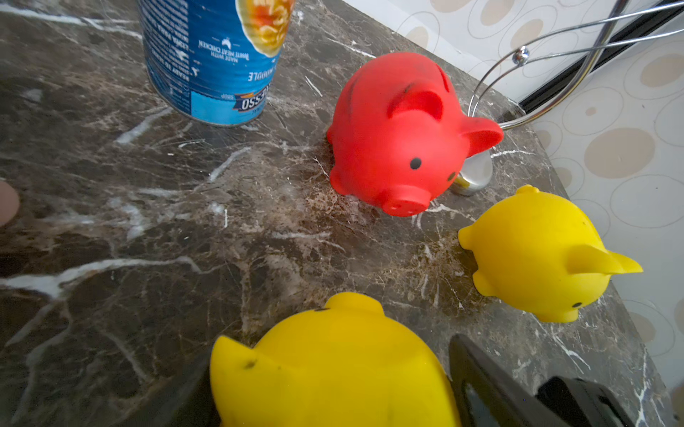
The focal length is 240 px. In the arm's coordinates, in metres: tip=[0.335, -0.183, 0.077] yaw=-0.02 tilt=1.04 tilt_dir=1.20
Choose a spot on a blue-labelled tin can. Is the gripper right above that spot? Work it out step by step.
Blue-labelled tin can: at (212, 42)
Where the gripper would land: (282, 346)
Gap right in the image ≈ -0.076 m
Gap up in the image ≈ 0.138 m
Image right, in the arm's axes = (cos(yaw), sin(yaw)) = (cos(-0.02), sin(-0.02)) = (1.000, -0.020)
Image up, in the arm's axes = (-sin(yaw), cos(yaw)) = (0.020, 1.000)
Move = gap right * image right + gap up * image up = -0.076 * (1.000, -0.020) + 0.138 * (0.020, 1.000) = (-0.073, 0.140) m
Goal = tip + move = (0.335, -0.183) + (-0.073, 0.140) = (0.262, -0.043) m
Distance to move = sqrt((-0.073)^2 + 0.140^2) = 0.158 m
Lined up (within 0.02 m)? 0.158 >= 0.02, so no
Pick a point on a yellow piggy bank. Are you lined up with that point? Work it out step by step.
Yellow piggy bank: at (547, 264)
Where the gripper would land: (282, 346)
Gap right in the image ≈ 0.199 m
Gap up in the image ≈ 0.058 m
Image right, in the arm's axes = (cos(yaw), sin(yaw)) = (cos(-0.02), sin(-0.02)) = (1.000, -0.020)
Image up, in the arm's axes = (-sin(yaw), cos(yaw)) = (0.020, 1.000)
Move = gap right * image right + gap up * image up = 0.199 * (1.000, -0.020) + 0.058 * (0.020, 1.000) = (0.200, 0.054) m
Goal = tip + move = (0.335, -0.183) + (0.200, 0.054) = (0.535, -0.129) m
Distance to move = sqrt(0.200^2 + 0.054^2) = 0.207 m
Lined up (within 0.02 m)? 0.207 >= 0.02, so no
